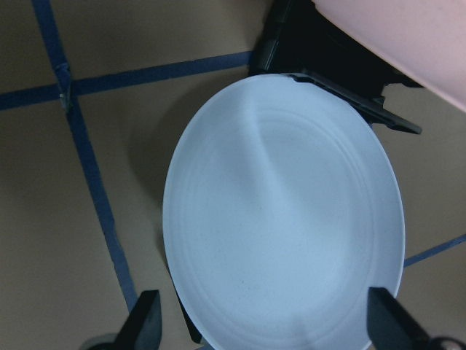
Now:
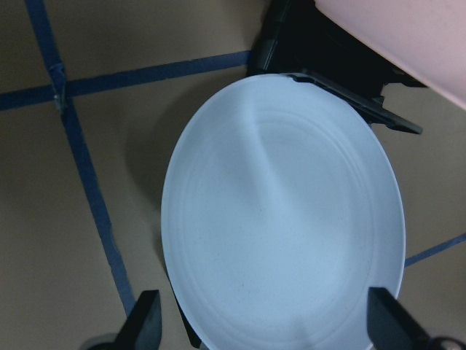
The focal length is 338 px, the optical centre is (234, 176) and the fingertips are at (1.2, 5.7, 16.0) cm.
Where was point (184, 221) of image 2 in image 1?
[183, 216]
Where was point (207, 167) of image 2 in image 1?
[208, 165]
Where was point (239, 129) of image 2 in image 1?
[240, 128]
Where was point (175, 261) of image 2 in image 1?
[176, 257]
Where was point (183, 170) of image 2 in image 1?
[184, 169]
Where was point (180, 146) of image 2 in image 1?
[181, 145]
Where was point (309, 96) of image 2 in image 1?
[309, 96]
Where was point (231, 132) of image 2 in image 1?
[232, 131]
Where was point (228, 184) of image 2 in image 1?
[227, 181]
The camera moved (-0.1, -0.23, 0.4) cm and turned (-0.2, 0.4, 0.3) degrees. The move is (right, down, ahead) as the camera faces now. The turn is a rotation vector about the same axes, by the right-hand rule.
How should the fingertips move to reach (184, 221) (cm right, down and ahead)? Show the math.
Same point in image 1: (183, 216)
Lens distortion: small
Corrected for the turn = (183, 216) rotated by (0.2, -0.4, -0.3) degrees = (181, 215)
Disparity in y = 215 - 221 = -6 px, too small to triangulate
Estimated depth ≈ 21.0 cm
Right of the camera = (x - centre x) · depth / focal length = (184 - 234) · 21.0 / 338 = -3.1 cm
Down from the camera = (y - centre y) · depth / focal length = (221 - 176) · 21.0 / 338 = 2.8 cm
Offset = (right, down, depth) - fingertips = (-3.1, 2.8, 21.0) - (1.2, 5.7, 16.0) = (-4.3, -2.9, 5.0) cm
Between the fingers? no
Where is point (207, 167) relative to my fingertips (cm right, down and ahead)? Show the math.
Same point in image 1: (208, 165)
Lens distortion: small
Corrected for the turn = (208, 165) rotated by (0.2, -0.4, -0.3) degrees = (206, 164)
Disparity in y = 164 - 167 = -3 px, too small to triangulate
Estimated depth ≈ 22.2 cm
Right of the camera = (x - centre x) · depth / focal length = (207 - 234) · 22.2 / 338 = -1.8 cm
Down from the camera = (y - centre y) · depth / focal length = (167 - 176) · 22.2 / 338 = -0.6 cm
Offset = (right, down, depth) - fingertips = (-1.8, -0.6, 22.2) - (1.2, 5.7, 16.0) = (-3.0, -6.3, 6.2) cm
Between the fingers? no
